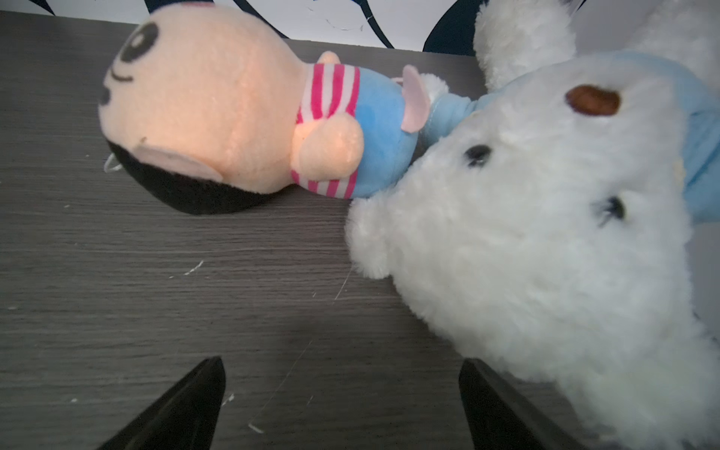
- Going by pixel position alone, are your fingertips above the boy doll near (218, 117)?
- No
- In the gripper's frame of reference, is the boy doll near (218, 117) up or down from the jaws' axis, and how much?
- Up by 3.1 inches
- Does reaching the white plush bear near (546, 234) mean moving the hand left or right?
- Right
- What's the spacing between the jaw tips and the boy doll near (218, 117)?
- 4.2 inches
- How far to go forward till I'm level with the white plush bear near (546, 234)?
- 0.6 inches
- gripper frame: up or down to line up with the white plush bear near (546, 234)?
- Up
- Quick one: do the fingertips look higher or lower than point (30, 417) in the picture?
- Higher
